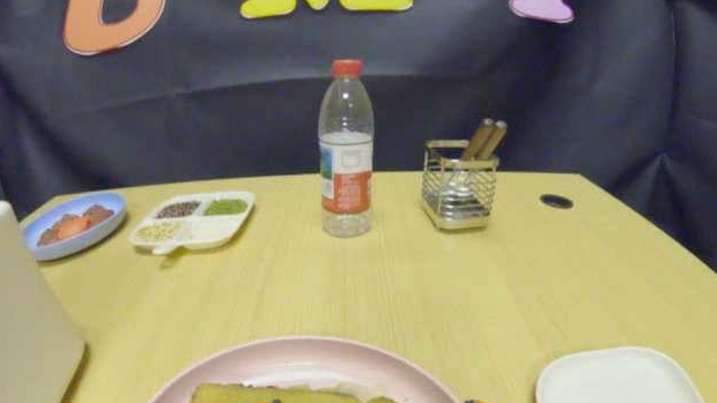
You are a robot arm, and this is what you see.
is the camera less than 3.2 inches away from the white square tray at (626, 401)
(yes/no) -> No
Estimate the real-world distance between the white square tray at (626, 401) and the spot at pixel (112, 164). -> 38.2 inches
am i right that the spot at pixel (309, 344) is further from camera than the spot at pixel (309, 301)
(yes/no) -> No
